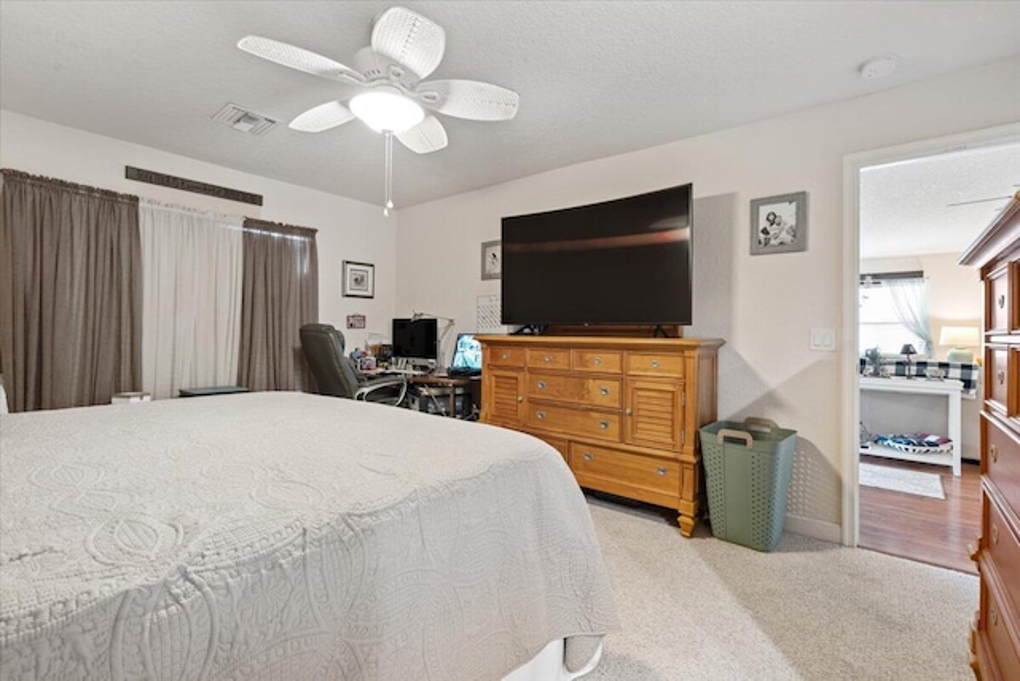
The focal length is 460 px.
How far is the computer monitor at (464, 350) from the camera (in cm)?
419.9
